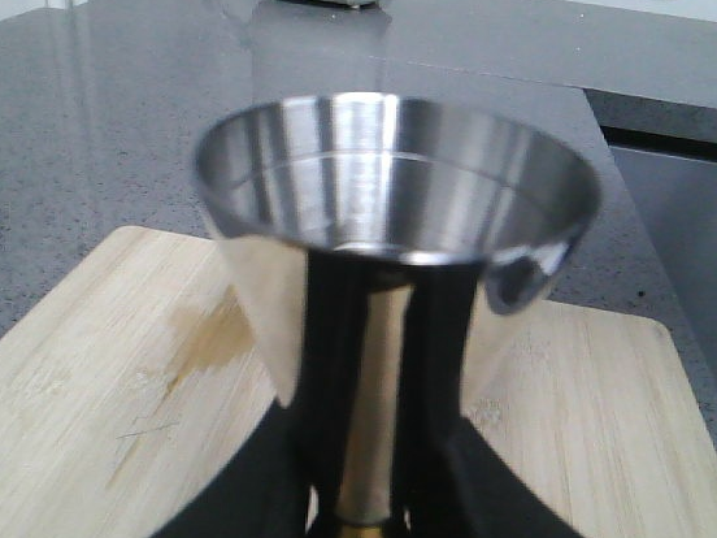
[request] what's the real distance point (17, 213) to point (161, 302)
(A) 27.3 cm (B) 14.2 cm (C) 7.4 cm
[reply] (B)
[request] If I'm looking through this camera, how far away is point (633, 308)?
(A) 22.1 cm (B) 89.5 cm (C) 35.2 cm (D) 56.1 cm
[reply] (C)
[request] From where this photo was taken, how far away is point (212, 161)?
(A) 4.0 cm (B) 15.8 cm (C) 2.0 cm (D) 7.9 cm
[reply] (D)
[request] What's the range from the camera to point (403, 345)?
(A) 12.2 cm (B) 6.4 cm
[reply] (B)
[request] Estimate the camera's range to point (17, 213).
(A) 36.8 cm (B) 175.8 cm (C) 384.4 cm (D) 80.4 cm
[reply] (A)
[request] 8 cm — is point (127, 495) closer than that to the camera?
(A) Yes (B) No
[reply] (B)
